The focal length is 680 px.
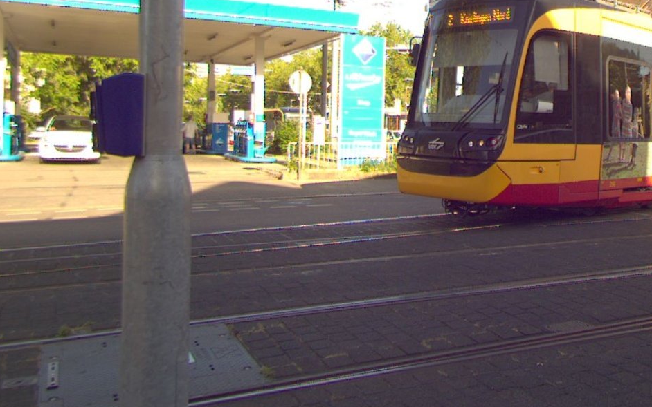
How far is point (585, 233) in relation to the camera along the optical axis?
8.44m

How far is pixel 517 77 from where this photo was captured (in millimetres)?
10223

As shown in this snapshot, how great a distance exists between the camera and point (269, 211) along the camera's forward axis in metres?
11.1

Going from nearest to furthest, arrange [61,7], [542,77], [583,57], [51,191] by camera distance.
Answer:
[583,57] → [542,77] → [51,191] → [61,7]

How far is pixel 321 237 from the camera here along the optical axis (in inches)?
331

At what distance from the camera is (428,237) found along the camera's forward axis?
324 inches

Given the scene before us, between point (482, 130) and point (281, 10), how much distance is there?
15.3m

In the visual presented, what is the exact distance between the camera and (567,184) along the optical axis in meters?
9.40

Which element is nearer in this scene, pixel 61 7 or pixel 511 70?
pixel 511 70

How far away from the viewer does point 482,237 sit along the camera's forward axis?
828cm

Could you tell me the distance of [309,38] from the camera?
90.5ft

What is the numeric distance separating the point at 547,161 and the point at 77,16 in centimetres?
2014

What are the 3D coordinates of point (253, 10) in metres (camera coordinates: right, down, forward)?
(-2.34, -6.12, 22.74)

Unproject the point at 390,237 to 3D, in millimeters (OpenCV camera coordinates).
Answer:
(796, 396, 8388)

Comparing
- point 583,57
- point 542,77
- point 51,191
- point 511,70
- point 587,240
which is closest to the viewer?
point 587,240

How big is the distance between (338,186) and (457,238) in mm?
8255

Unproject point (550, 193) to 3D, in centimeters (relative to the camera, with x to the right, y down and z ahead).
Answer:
(316, -10, 929)

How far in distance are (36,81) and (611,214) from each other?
44.7 m

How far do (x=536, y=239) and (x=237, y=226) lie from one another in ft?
12.7

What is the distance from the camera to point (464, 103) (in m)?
9.97

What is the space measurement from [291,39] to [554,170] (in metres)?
20.9

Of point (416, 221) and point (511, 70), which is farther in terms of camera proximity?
point (511, 70)

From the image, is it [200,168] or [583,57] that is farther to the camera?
[200,168]
